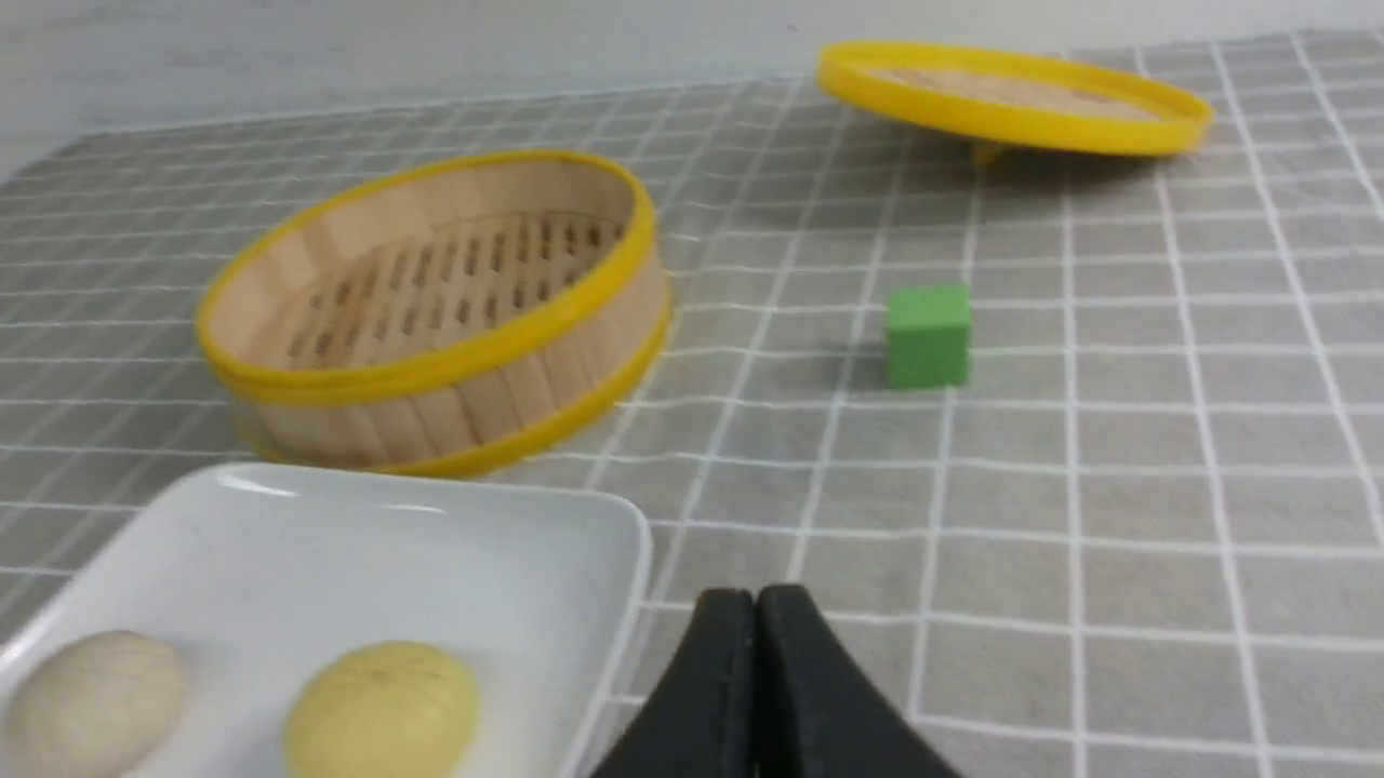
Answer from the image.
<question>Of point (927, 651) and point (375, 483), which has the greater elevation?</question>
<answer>It's point (375, 483).</answer>
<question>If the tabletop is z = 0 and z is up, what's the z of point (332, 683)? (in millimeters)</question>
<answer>Its height is 44 mm.</answer>
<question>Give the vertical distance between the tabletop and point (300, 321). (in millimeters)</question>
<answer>Its height is 35 mm.</answer>
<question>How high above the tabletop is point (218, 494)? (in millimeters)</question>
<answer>It's 22 mm up.</answer>
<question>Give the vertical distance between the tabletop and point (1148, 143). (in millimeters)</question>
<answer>Its height is 40 mm.</answer>
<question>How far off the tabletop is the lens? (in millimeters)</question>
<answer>It's 270 mm up.</answer>
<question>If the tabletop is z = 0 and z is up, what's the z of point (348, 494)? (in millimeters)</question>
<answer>It's 17 mm up.</answer>
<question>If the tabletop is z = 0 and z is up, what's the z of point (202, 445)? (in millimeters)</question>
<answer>Its height is 0 mm.</answer>
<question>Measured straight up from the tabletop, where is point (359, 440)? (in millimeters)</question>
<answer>Its height is 32 mm.</answer>
